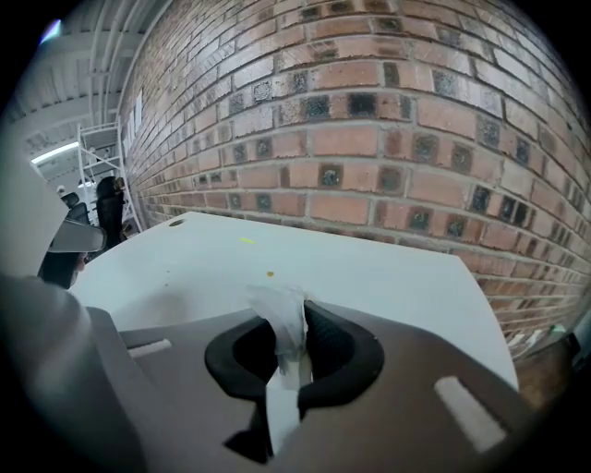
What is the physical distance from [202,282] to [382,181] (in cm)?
31.3

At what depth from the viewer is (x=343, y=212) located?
255 millimetres

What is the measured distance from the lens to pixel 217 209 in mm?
407

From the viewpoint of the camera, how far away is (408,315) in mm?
110

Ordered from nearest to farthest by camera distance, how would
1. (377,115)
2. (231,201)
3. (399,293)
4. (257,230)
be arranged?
(399,293), (377,115), (257,230), (231,201)

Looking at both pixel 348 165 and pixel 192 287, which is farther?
pixel 348 165

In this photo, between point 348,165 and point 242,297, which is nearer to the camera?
point 242,297

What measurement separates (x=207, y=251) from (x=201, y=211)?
0.315 metres

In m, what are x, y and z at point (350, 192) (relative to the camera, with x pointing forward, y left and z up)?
(0.233, -0.095, 0.073)

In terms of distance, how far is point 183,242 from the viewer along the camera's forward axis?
0.256 metres

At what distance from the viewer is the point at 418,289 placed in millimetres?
136

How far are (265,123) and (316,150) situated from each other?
0.124 meters

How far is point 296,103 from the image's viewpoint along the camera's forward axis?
0.197 metres

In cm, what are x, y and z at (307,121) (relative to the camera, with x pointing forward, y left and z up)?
(20.7, -1.8, 19.8)

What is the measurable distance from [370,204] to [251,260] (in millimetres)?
222

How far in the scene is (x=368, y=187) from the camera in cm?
21.7

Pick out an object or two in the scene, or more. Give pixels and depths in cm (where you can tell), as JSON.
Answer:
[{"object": "crumpled white tissue", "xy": [280, 314]}, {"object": "brick wall", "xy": [389, 121], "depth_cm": 15.6}]

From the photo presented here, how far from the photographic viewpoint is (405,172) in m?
0.180
